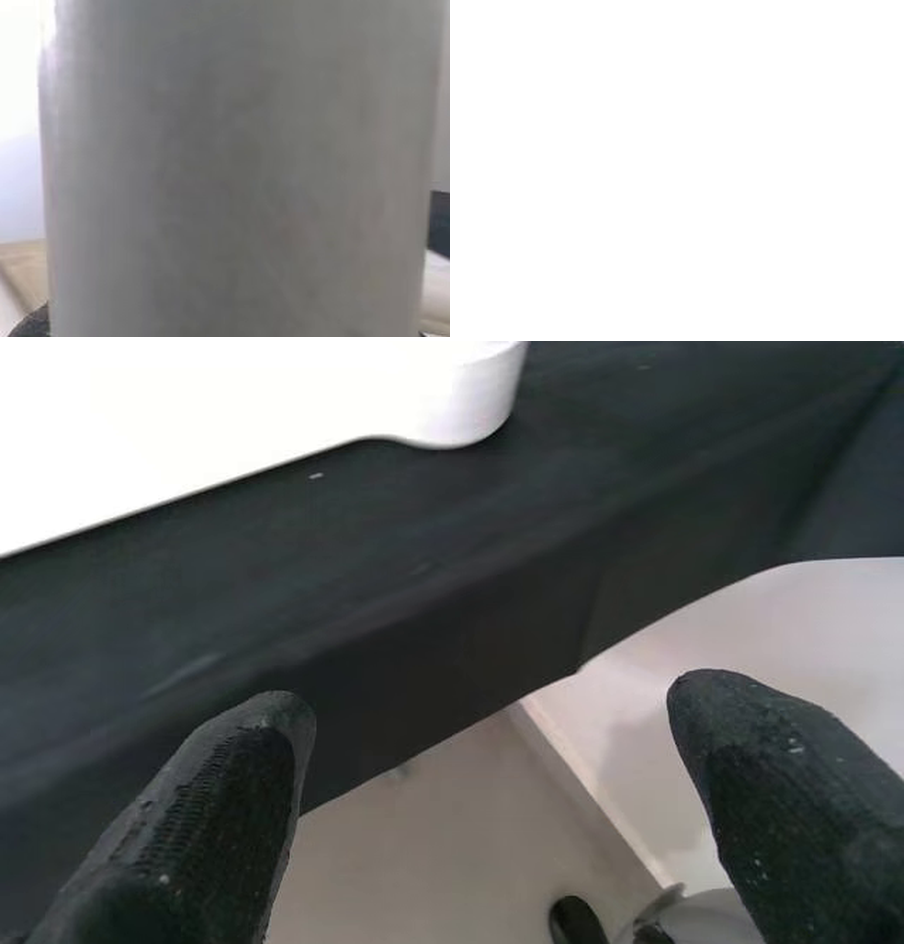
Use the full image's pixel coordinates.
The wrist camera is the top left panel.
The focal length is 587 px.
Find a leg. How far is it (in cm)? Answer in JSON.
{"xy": [237, 192], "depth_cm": 5.3}
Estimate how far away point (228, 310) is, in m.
0.053
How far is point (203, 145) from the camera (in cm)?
5.3
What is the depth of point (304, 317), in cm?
5.3
